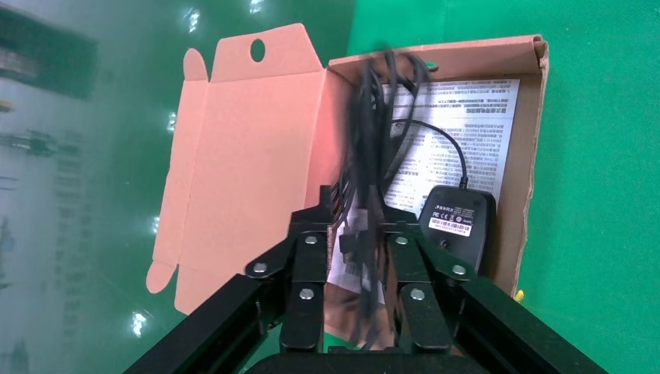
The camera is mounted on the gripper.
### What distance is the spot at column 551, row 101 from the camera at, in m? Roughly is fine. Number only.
0.23

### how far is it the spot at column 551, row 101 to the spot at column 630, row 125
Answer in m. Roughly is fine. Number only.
0.05

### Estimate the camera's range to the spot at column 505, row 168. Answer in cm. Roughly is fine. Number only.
24

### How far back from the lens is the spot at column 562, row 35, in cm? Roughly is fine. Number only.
23

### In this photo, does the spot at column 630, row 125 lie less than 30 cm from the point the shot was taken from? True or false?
true

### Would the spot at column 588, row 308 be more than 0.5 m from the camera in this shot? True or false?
false

